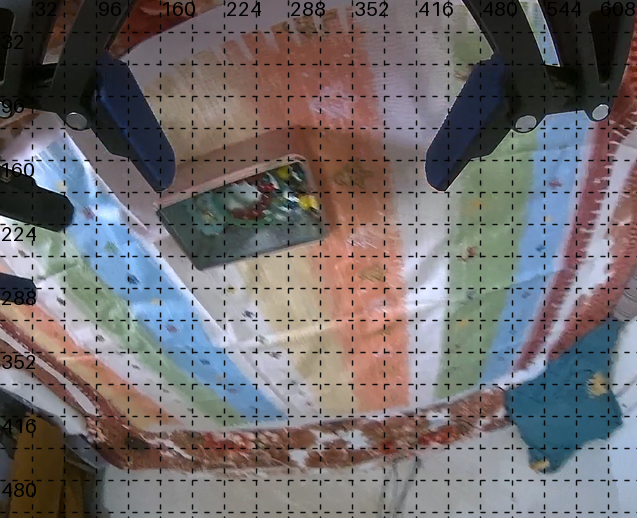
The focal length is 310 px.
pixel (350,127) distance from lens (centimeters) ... 27.5
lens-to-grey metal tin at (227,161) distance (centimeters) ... 25.3
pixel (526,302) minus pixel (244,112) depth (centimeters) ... 22.1
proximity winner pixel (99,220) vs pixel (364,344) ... pixel (99,220)
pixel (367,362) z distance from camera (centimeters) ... 55.6
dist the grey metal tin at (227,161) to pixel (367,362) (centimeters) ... 44.4
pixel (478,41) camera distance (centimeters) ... 20.5
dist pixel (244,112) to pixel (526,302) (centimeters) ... 54.4
